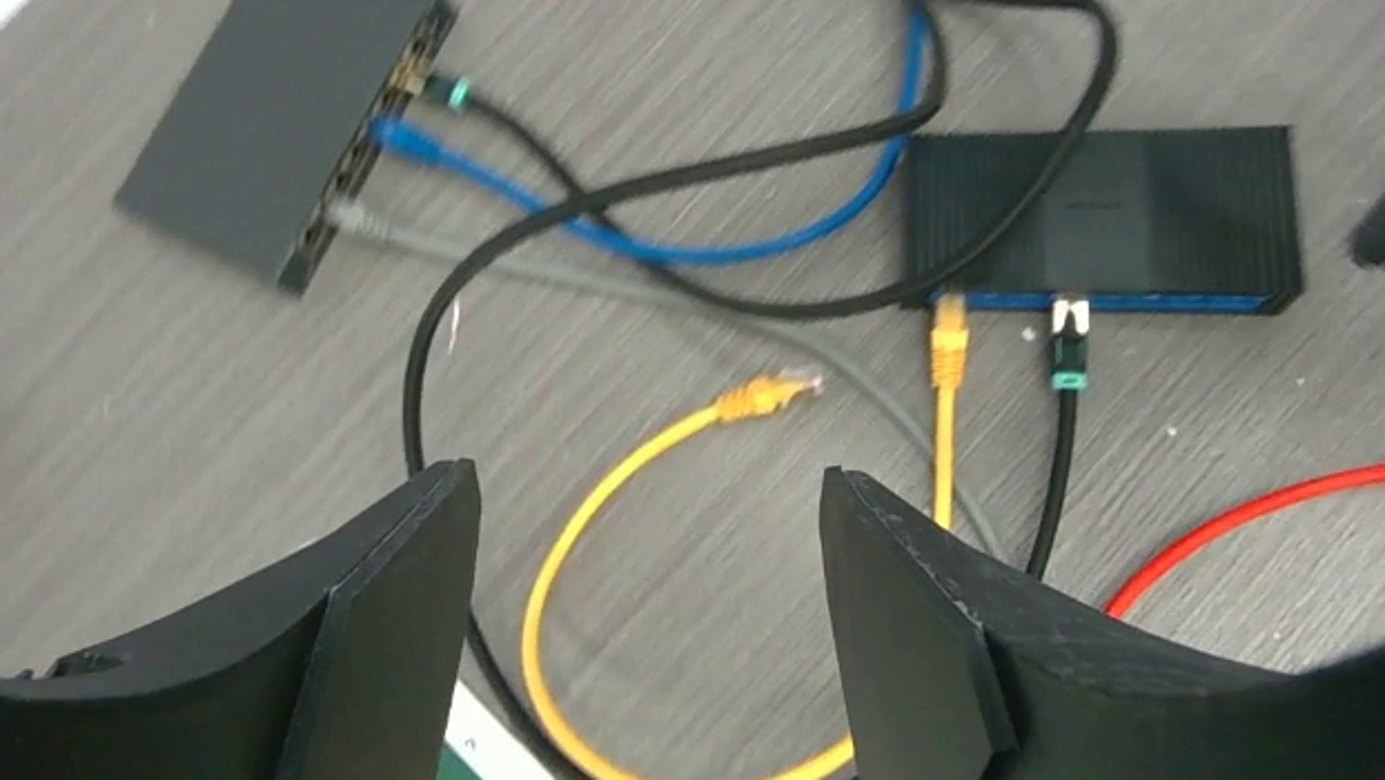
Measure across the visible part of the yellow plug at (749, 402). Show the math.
Physical size ≈ 3.9 cm
Edges: (717, 418), (806, 377)
Apparent size = √((806 − 717)² + (418 − 377)²) = 98 px
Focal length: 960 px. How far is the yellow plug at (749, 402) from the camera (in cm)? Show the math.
Distance = focal length × physical size ÷ apparent size = 960 × 3.9 ÷ 98 = 38.2 cm
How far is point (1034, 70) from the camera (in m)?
0.404
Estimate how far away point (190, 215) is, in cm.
43.7
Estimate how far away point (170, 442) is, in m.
0.437
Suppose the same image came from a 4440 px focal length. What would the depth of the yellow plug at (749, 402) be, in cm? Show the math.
Distance = focal length × physical size ÷ apparent size = 4440 × 3.9 ÷ 98 = 176.7 cm
